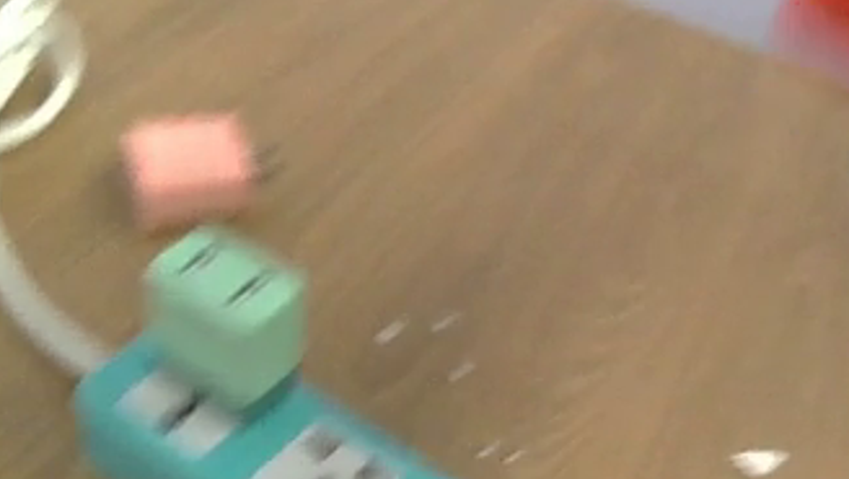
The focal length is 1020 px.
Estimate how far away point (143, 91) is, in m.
0.467
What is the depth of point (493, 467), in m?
0.357
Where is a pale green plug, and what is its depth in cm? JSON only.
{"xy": [226, 306], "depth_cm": 28.2}
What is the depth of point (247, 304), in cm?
28.4
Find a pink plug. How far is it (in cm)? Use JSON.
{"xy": [192, 164], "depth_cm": 39.8}
